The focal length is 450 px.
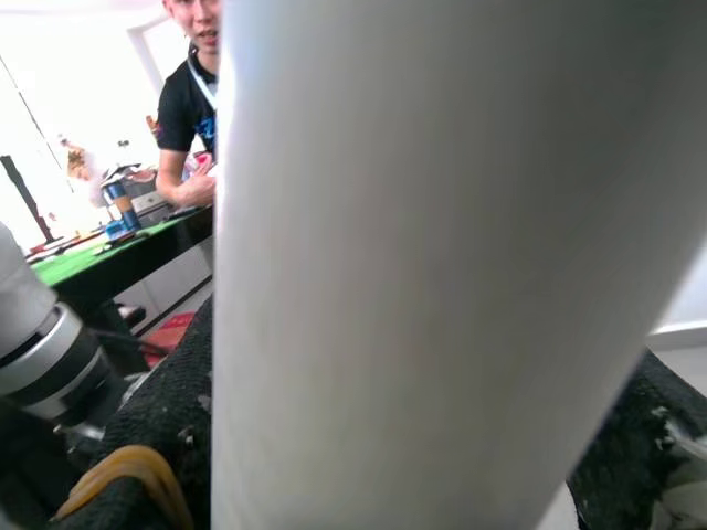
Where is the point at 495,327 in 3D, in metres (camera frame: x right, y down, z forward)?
(0.015, 0.007, 0.048)

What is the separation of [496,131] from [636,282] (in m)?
0.024

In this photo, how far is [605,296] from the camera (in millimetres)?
49

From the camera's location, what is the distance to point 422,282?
0.154 feet

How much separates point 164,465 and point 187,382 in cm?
1.1

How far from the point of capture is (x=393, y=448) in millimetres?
55

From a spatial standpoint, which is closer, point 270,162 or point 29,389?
point 270,162

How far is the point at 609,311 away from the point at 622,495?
3.2 centimetres

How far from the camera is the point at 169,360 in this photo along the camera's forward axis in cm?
7.0

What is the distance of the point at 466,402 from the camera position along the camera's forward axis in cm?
5.2

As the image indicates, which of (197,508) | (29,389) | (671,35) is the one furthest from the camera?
(29,389)

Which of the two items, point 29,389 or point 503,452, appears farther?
point 29,389

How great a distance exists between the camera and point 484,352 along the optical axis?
0.049 meters

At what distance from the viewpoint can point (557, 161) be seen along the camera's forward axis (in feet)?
0.135

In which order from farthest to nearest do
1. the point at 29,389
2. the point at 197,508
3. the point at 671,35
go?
1. the point at 29,389
2. the point at 197,508
3. the point at 671,35

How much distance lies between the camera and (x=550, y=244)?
0.044 m

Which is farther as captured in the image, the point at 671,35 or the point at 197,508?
the point at 197,508

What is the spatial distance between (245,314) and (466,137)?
0.035 m

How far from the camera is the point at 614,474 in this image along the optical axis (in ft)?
0.211

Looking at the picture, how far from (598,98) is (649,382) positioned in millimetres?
43

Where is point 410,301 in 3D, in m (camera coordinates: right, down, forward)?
(0.006, 0.004, 0.048)

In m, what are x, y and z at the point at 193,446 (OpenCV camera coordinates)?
(-0.023, 0.027, 0.064)
